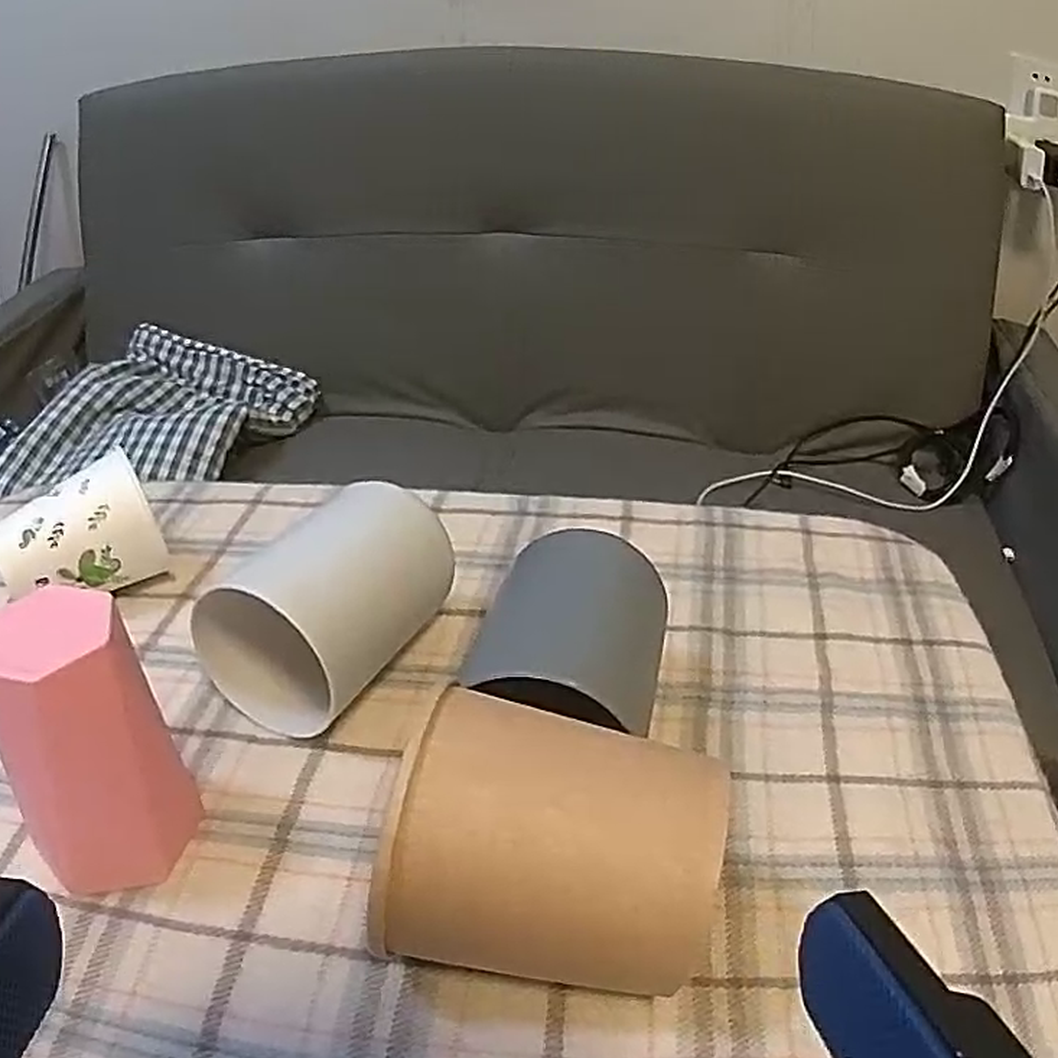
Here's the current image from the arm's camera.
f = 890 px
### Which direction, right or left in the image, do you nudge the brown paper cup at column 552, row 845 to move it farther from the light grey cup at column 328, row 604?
right

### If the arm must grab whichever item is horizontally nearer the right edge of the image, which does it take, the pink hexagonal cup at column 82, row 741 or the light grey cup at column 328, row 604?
the light grey cup

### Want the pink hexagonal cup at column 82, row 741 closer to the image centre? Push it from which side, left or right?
left

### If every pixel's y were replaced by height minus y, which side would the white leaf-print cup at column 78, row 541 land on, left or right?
left

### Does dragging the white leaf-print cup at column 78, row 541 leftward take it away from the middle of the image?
yes

